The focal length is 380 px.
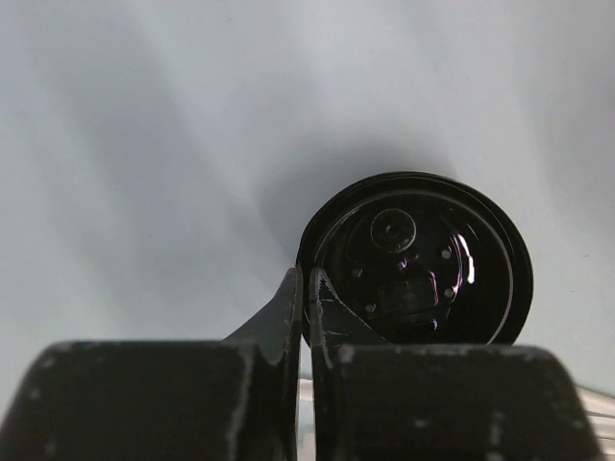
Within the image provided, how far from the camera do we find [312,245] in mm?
160

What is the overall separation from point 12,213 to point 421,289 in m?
0.194

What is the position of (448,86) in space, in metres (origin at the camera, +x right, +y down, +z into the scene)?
(0.061, -0.065, 0.166)

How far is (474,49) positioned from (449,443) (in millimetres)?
175

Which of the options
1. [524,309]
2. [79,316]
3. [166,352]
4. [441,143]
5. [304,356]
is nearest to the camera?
[166,352]

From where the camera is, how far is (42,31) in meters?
0.159

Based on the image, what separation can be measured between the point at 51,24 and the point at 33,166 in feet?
0.206

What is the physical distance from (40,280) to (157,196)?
0.076m

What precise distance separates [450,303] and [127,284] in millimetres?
154

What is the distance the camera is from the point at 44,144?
0.561 feet

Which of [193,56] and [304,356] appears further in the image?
[193,56]

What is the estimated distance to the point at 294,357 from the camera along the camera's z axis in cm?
7.3

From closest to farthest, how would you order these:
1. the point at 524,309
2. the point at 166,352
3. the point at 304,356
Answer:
the point at 166,352, the point at 304,356, the point at 524,309

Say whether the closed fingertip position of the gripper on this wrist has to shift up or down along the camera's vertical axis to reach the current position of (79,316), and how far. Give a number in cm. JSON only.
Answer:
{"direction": "down", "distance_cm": 2.5}

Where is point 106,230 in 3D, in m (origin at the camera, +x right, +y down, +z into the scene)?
(-0.099, -0.002, 0.181)

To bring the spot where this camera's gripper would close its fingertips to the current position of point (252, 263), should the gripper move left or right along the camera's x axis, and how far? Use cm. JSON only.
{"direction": "left", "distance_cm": 2.7}

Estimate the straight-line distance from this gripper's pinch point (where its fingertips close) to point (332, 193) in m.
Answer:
0.048

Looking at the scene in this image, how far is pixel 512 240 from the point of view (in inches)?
5.83

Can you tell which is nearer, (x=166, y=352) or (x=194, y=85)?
(x=166, y=352)

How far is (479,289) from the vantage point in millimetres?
154

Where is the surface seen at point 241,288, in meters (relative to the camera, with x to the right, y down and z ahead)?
(-0.035, 0.028, 0.189)

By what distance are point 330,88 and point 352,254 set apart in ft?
0.243

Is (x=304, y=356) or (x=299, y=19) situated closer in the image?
(x=304, y=356)

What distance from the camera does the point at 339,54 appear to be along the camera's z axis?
0.162 m

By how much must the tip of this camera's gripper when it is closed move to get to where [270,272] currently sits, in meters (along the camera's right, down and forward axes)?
(-0.018, 0.002, 0.037)

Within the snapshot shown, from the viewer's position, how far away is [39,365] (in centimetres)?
3.4

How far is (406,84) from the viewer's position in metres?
0.165
